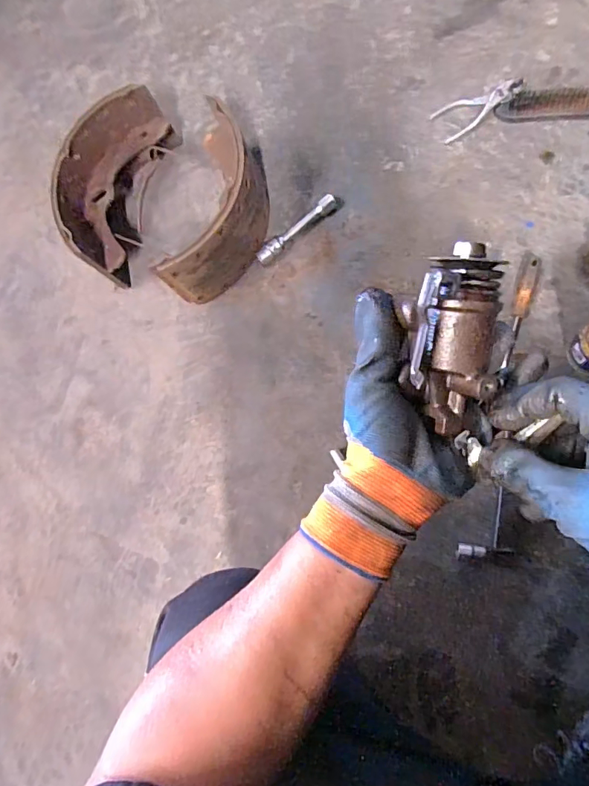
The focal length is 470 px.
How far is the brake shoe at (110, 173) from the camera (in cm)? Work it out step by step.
Opposite edges: (143, 85), (91, 266)
Actual size across the line of sight ≈ 29.1 cm
Size in pixels = √((143 − 91)² + (266 − 85)²) = 188 px
Depth = focal length × actual size ÷ size in pixels = 470 × 29.1 ÷ 188 = 72.8 cm
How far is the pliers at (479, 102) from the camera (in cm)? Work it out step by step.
Opposite edges: (445, 145), (522, 79)
Actual size across the line of sight ≈ 16.0 cm
Size in pixels = √((522 − 445)² + (145 − 79)²) = 101 px
Depth = focal length × actual size ÷ size in pixels = 470 × 16.0 ÷ 101 = 74.5 cm
